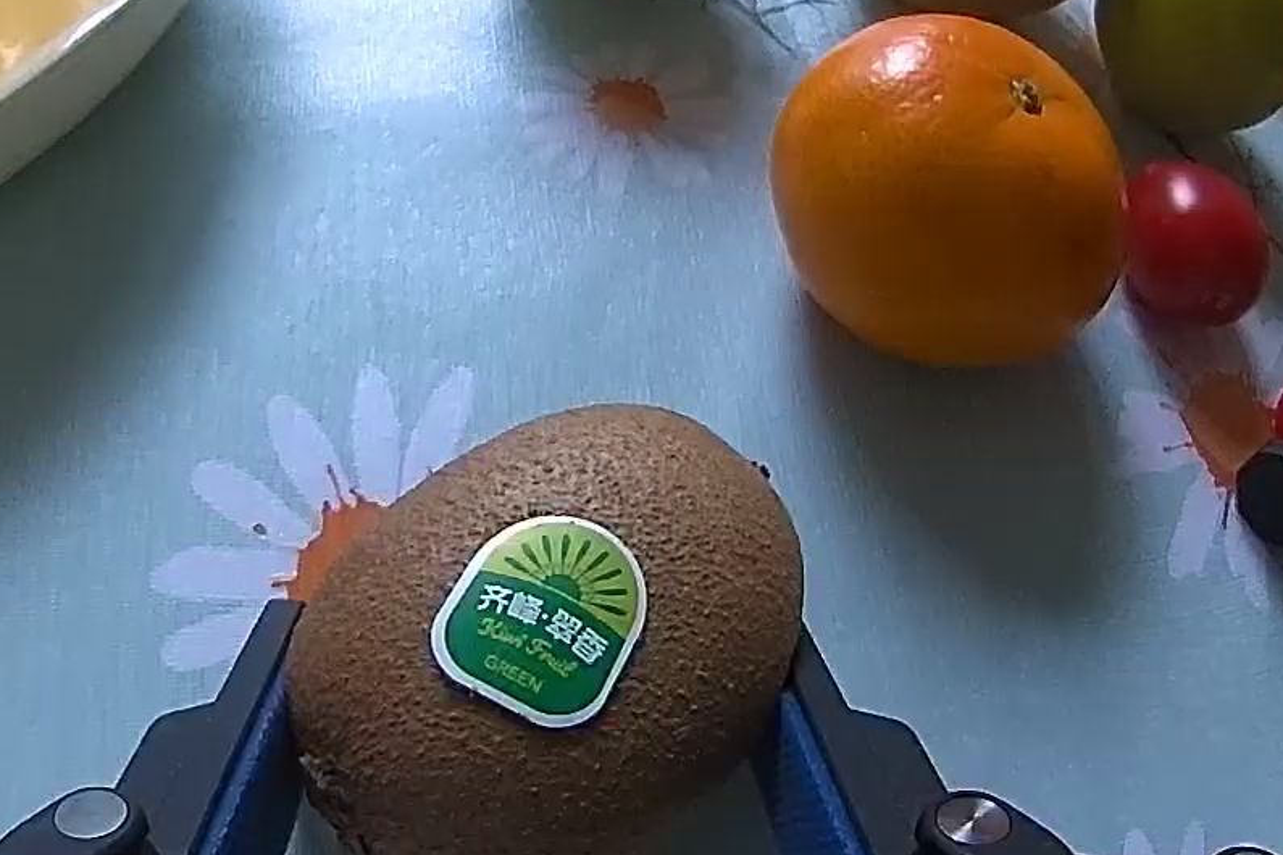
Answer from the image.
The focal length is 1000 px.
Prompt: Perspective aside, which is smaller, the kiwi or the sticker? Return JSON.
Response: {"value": "sticker"}

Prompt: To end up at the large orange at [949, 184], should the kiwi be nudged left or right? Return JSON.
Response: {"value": "right"}

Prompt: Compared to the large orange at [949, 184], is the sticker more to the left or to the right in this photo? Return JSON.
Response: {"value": "left"}

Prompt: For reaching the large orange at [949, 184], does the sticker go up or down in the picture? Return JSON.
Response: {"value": "up"}

